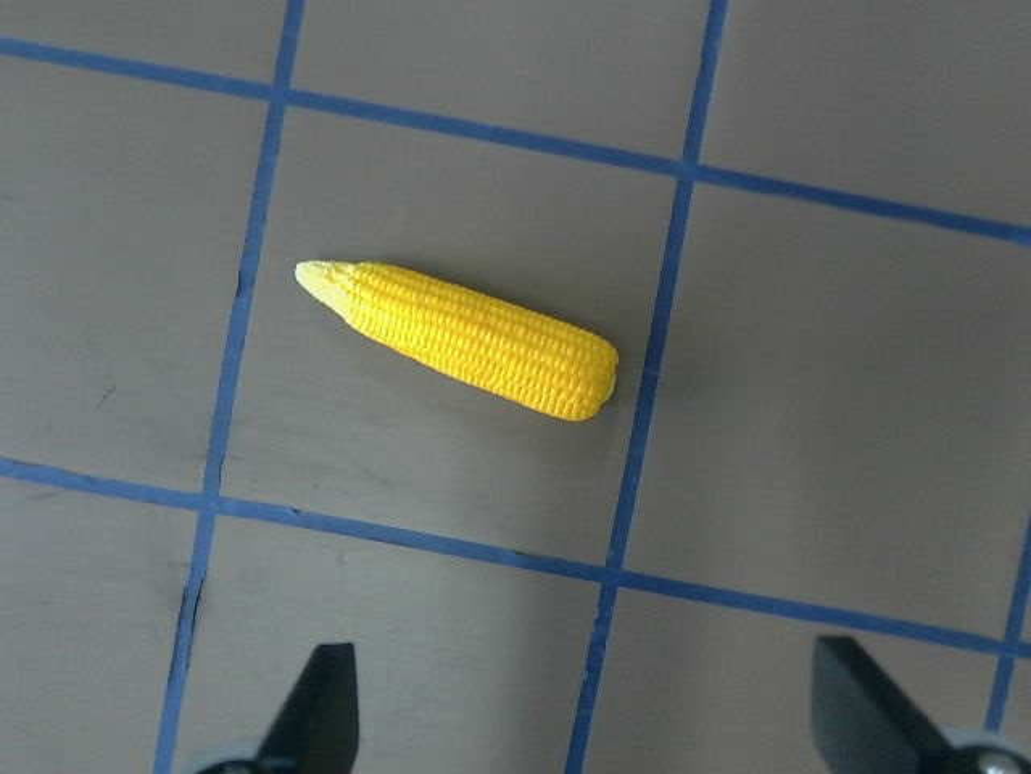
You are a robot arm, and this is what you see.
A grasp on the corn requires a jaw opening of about 46 millimeters.
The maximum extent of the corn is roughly 182 millimeters.
